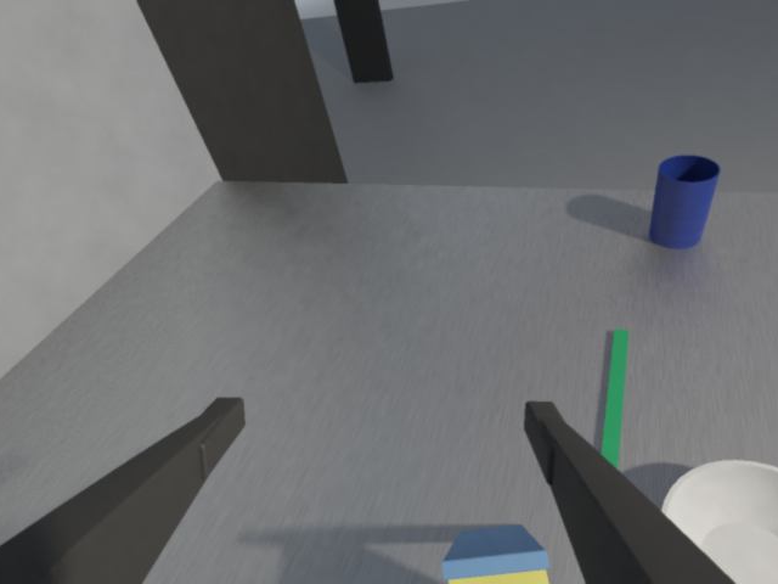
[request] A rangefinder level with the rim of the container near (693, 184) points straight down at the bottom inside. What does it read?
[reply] 8.0 centimeters
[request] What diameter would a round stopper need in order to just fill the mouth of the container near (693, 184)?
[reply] 5.3 centimeters
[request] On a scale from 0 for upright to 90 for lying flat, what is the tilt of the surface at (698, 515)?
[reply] 47°
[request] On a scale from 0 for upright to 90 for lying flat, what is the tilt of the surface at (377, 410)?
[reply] 90°
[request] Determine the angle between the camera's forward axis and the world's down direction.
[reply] 49°
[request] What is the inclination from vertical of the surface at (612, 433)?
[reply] 90°
